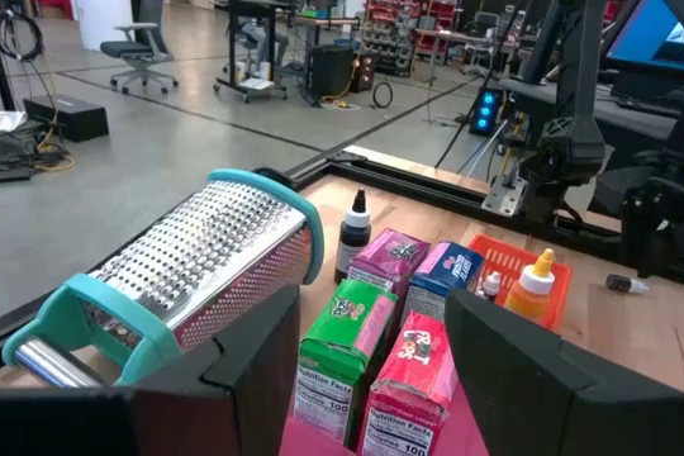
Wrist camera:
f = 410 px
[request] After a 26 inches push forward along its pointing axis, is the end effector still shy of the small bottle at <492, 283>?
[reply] No.
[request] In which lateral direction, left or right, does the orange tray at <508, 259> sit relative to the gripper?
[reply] Right.
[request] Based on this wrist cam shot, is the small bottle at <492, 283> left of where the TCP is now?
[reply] No.
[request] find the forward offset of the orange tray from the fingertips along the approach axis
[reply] 14.1 inches.
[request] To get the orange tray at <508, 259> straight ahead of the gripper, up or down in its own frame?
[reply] Down.
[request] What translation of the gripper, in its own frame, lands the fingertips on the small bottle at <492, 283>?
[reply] 6.3 inches right, 5.9 inches down, 12.1 inches forward.
